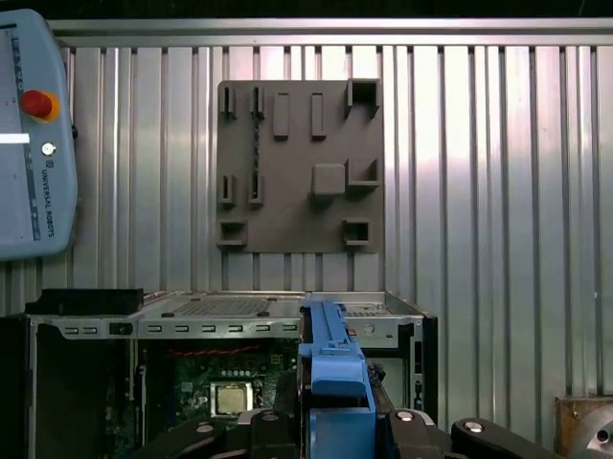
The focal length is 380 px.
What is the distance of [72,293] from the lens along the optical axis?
0.340m

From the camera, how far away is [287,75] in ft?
1.590

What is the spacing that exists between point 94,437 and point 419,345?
0.379m

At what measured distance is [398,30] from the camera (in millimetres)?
485

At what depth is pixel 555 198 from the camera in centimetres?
48.1

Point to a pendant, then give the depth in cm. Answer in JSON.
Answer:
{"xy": [29, 134], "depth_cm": 44.3}

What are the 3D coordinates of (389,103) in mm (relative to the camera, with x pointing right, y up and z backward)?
(106, 167, -484)

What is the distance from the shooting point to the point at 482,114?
48.3 cm

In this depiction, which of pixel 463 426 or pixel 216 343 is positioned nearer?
pixel 463 426

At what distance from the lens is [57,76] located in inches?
17.42

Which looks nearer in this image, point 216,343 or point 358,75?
point 216,343

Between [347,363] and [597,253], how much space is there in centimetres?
50.6

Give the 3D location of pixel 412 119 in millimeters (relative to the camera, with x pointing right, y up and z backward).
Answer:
(135, 147, -483)

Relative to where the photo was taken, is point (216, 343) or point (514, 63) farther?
point (514, 63)

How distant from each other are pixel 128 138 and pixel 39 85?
4.33 inches

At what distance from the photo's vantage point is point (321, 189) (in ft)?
1.100

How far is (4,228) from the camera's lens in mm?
447

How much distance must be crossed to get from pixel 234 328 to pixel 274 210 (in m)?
0.197
